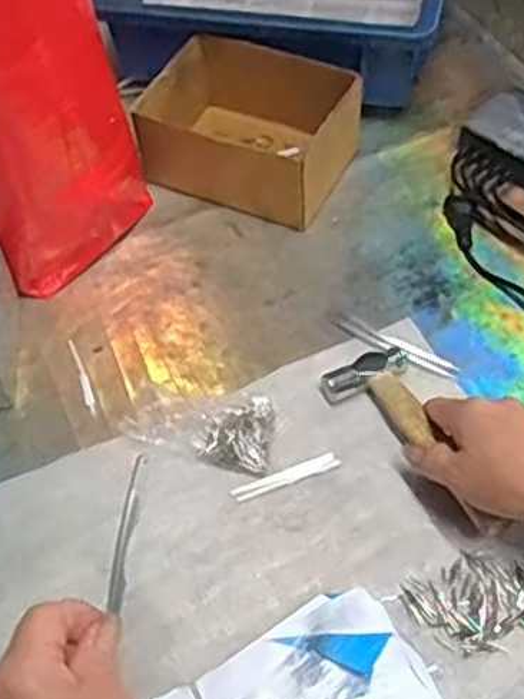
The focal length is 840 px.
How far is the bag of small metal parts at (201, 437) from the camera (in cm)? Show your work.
Endpoints: (125, 423), (269, 460)
Real span ≈ 9.9 cm
Apparent span = sqrt((269 - 125)^2 + (460 - 423)^2) = 149 px
Distance = focal length * real span / apparent span = 840 * 9.9 / 149 = 55.8 cm
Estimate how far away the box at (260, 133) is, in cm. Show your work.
Endpoints: (141, 93), (352, 161)
Real span ≈ 18.1 cm
Apparent span = sqrt((352 - 141)^2 + (161 - 93)^2) = 222 px
Distance = focal length * real span / apparent span = 840 * 18.1 / 222 = 68.5 cm
